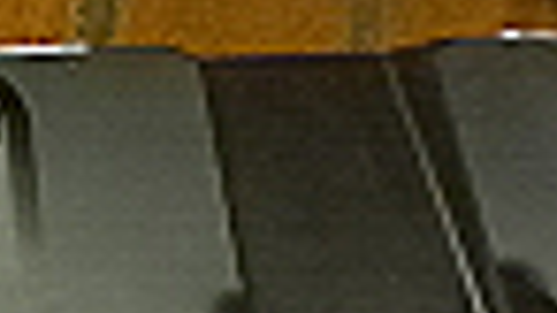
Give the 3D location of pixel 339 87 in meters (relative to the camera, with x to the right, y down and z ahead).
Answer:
(0.045, -0.053, 0.561)

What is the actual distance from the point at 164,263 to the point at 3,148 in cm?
12.7

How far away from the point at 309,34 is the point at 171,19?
0.172 m

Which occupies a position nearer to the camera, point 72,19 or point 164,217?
point 164,217

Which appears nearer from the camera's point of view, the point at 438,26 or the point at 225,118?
the point at 225,118

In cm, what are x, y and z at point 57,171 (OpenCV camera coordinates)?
(-14.3, 0.9, 43.2)

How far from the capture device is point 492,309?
1.685 feet

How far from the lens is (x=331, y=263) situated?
49.7cm

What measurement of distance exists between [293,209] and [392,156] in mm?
96

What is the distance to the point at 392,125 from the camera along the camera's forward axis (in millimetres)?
561

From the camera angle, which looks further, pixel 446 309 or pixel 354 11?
pixel 354 11

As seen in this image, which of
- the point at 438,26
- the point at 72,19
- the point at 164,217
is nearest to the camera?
the point at 164,217

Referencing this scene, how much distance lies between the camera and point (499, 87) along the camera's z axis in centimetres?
58.0

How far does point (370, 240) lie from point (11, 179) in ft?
0.840

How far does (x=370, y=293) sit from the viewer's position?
0.497 meters

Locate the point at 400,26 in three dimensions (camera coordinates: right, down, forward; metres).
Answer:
(0.149, -0.162, 0.929)

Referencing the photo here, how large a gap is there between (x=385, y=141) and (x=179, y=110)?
168 millimetres

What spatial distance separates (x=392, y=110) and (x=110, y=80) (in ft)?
0.741

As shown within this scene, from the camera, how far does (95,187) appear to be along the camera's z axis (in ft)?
1.433

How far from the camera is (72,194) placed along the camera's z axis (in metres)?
0.430

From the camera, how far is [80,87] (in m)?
0.459

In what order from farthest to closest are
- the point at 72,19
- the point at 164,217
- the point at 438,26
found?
the point at 438,26 → the point at 72,19 → the point at 164,217

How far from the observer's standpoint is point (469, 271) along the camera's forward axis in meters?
0.527
